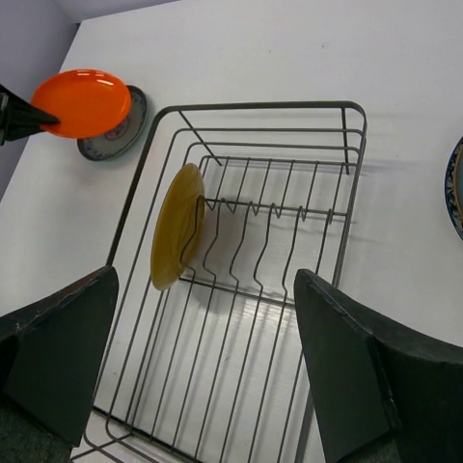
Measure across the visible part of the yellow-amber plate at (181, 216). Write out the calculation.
Physical span ≈ 14.6 cm
Edge pixels: (163, 290), (195, 165)
Span in pixels = √((195 - 163)² + (290 - 165)²) = 129 px
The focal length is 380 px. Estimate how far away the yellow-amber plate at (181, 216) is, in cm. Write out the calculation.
Depth = focal length × physical span / span in pixels = 380 × 14.6 / 129 = 43.0 cm
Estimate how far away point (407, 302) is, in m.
0.375
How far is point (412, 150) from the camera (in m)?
0.424
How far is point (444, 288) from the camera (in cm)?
36.4
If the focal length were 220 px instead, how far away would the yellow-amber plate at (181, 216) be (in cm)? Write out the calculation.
Depth = focal length × physical span / span in pixels = 220 × 14.6 / 129 = 24.9 cm
